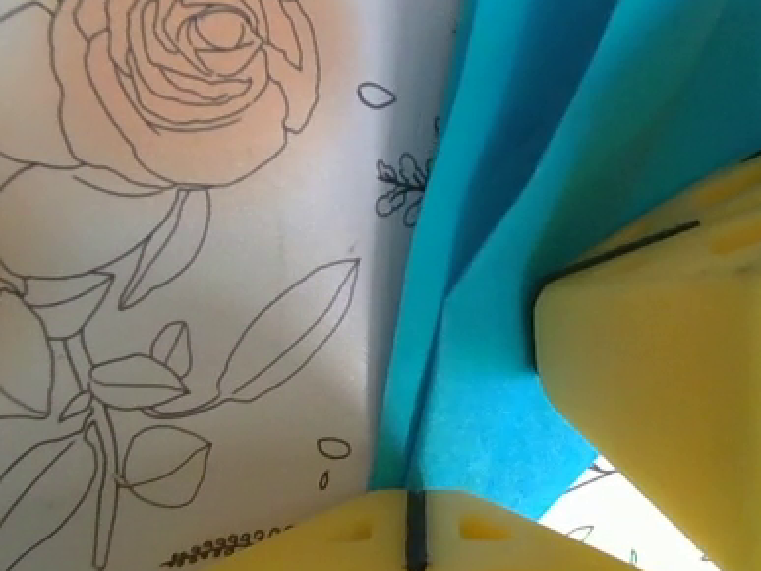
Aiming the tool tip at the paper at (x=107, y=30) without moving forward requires 1.1 in to the left and 2.3 in up.
